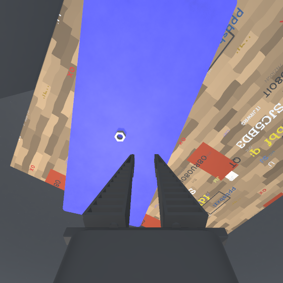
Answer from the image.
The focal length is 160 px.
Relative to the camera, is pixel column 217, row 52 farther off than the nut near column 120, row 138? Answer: no
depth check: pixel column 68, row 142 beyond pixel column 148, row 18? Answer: yes
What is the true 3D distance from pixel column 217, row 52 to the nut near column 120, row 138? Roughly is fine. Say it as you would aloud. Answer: thirty centimetres
